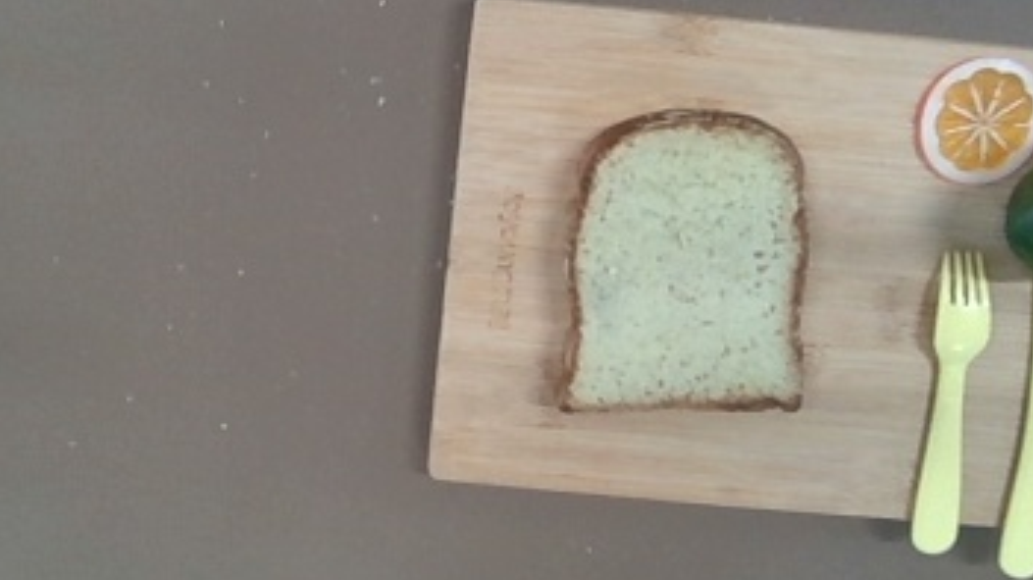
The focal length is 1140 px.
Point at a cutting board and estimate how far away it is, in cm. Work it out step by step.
Position in the image: (554, 69)
Opposite edges: (789, 508), (837, 30)
Apparent span = sqrt((837 - 789)^2 + (508 - 30)^2) = 480 px
Real span: about 23.7 cm
Distance = focal length * real span / apparent span = 1140 * 23.7 / 480 = 56.3 cm
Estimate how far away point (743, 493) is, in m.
0.57
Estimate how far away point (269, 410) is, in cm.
57.6
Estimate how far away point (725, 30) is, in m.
0.51
